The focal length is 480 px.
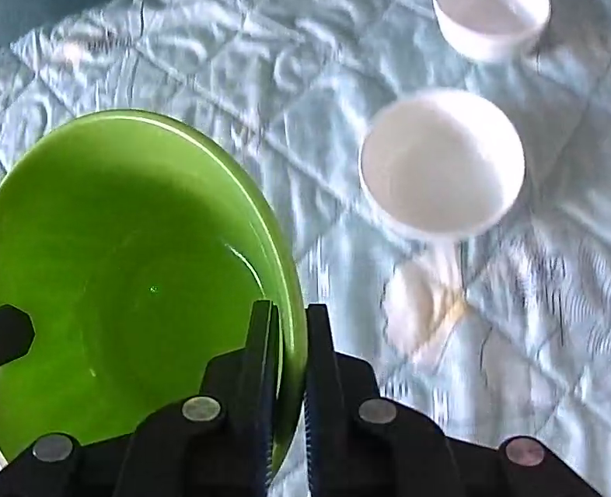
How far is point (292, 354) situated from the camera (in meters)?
0.10

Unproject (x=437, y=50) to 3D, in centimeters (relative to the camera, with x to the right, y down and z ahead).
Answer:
(11.9, -17.3, 38.7)

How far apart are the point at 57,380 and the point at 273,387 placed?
0.341 feet

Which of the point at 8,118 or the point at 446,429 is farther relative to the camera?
the point at 8,118

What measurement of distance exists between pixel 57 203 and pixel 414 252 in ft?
0.82

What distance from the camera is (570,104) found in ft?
1.12

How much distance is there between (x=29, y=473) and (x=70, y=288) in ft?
0.37

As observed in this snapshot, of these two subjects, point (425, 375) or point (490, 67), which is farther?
point (490, 67)

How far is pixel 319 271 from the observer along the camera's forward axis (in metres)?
0.35

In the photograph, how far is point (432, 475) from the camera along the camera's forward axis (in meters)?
0.07

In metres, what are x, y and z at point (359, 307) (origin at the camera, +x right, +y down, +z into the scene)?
(0.038, 0.042, 0.332)

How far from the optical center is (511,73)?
14.27 inches

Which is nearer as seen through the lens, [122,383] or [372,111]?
[122,383]

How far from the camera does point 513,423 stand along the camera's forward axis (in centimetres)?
28.2

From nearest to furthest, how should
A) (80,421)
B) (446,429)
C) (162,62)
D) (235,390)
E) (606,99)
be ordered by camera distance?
1. (235,390)
2. (80,421)
3. (446,429)
4. (606,99)
5. (162,62)

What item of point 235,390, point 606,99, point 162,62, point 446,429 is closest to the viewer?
point 235,390

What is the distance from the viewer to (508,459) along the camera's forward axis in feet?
0.23

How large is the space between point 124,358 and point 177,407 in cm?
9.7

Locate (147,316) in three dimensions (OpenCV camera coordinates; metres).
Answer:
(-0.057, 0.026, 0.166)

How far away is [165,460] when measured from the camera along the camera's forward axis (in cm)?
6.8

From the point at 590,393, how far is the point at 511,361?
0.213 feet

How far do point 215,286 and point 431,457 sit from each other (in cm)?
10.2

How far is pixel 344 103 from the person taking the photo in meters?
0.39
